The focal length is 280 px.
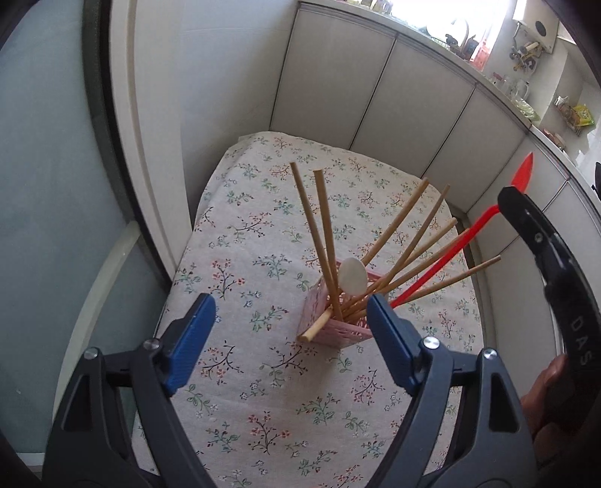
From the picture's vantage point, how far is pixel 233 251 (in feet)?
1.098

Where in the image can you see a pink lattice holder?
(331,330)

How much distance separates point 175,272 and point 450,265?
0.541 metres

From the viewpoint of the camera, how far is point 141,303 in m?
0.233

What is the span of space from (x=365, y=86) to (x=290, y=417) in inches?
40.76

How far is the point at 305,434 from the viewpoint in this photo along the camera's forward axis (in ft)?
0.672

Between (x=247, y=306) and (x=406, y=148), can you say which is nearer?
(x=247, y=306)

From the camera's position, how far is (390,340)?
0.073 m

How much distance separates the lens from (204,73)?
1.143 ft

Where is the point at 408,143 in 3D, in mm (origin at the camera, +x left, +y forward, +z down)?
(-540, 893, -420)

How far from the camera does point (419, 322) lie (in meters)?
0.330

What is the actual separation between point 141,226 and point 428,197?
656 millimetres

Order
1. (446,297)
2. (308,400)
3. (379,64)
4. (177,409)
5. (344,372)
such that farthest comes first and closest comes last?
(379,64), (446,297), (344,372), (308,400), (177,409)

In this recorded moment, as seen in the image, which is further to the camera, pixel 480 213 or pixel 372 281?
pixel 480 213

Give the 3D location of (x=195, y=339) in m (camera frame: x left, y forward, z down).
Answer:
(0.035, 0.076, 0.039)

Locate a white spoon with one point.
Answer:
(352, 278)

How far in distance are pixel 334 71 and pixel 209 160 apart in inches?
24.95

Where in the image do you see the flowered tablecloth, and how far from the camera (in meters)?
[244, 225], 0.372 meters

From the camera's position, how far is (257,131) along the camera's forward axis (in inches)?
34.23

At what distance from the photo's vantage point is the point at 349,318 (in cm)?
25.0

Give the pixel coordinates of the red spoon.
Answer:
[443,263]
